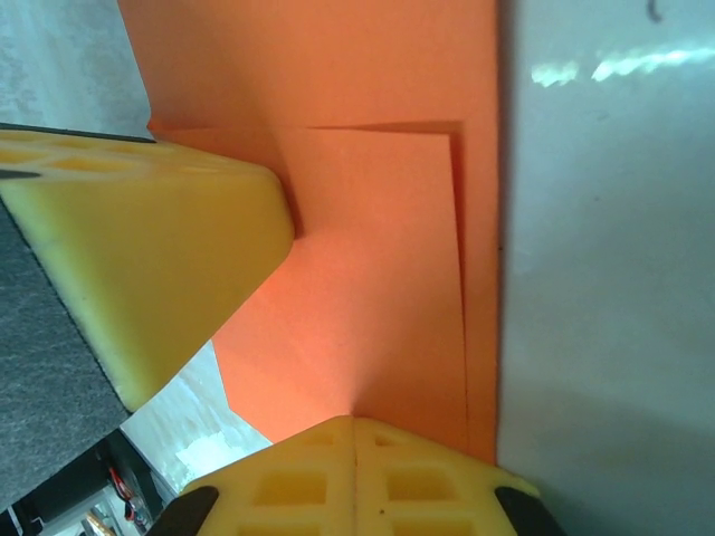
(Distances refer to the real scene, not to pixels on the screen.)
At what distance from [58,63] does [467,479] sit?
178mm

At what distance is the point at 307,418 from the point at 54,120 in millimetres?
163

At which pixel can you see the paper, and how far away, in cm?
[369,257], 7.3 cm

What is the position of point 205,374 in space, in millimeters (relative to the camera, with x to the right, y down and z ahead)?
(-54, 36, 154)

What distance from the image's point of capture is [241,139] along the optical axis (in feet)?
0.28

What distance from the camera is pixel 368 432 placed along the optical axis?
81mm

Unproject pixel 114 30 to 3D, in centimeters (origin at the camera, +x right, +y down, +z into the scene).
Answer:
(-6.2, -6.2, 11.1)

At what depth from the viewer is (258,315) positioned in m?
0.11

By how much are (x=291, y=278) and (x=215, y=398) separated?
8.6 centimetres

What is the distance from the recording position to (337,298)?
8.3 centimetres

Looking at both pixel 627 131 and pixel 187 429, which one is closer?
pixel 627 131

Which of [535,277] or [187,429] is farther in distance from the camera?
[187,429]

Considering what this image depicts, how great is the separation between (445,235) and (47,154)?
0.06m

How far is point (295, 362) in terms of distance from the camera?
0.340 feet

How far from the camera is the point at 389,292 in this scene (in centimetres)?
7.2

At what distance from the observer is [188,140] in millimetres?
99

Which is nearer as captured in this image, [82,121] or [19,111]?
[82,121]

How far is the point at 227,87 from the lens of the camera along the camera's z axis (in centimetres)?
8.4
